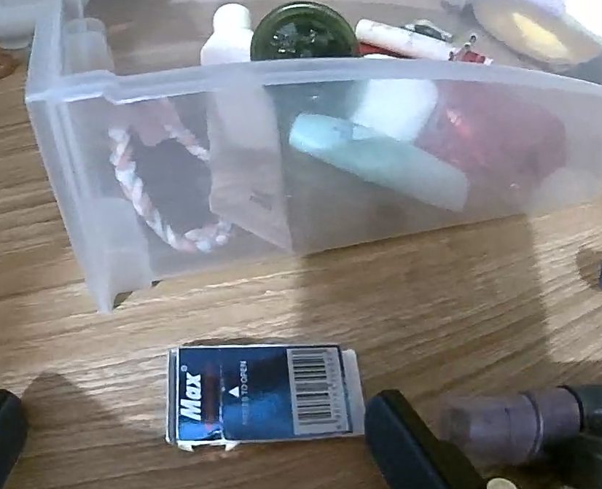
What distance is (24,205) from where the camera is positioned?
0.462ft

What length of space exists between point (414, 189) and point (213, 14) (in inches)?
6.04

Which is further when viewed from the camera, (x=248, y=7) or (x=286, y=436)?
(x=248, y=7)

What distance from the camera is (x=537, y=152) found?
14.7 cm

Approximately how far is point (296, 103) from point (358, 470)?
0.09m

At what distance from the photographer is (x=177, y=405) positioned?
0.11 m

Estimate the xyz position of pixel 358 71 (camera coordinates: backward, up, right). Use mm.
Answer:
(-88, 36, 13)

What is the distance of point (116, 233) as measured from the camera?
0.334ft

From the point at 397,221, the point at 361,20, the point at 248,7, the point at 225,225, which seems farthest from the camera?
the point at 361,20

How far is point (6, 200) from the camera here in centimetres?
14.0

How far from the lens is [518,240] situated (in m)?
0.18

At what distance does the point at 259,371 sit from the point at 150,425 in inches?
1.29

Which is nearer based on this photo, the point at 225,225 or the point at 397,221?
the point at 225,225

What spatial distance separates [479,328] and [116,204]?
0.409ft

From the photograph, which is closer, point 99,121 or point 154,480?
point 99,121

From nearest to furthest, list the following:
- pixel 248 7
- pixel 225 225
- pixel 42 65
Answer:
pixel 42 65
pixel 225 225
pixel 248 7

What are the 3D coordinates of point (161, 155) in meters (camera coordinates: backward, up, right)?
(-0.087, 0.019, -0.028)

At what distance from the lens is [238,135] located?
0.09 meters

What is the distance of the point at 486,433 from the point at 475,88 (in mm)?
90

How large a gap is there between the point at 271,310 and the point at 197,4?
0.17 m

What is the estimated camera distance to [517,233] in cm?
18.3

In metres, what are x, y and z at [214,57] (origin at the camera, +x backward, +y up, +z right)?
(-0.187, 0.085, -0.035)

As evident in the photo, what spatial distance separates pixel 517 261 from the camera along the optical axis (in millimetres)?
173
